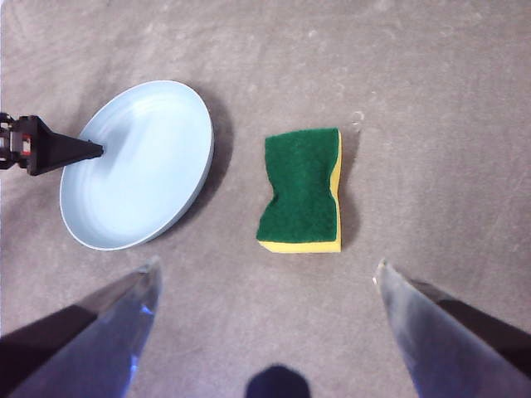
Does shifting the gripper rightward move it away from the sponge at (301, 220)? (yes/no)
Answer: No.
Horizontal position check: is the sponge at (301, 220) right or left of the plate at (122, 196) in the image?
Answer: Right.
